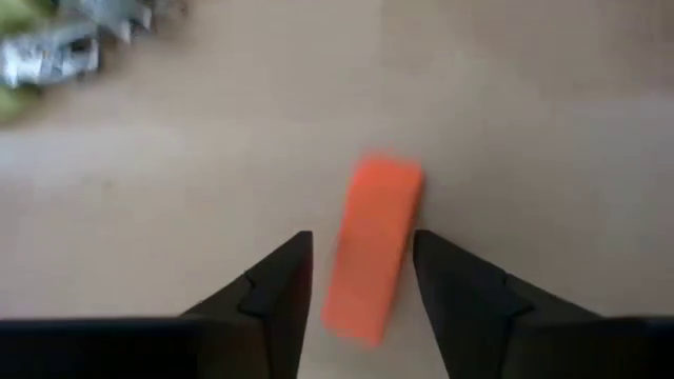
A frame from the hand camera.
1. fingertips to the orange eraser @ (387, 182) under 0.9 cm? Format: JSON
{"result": false}
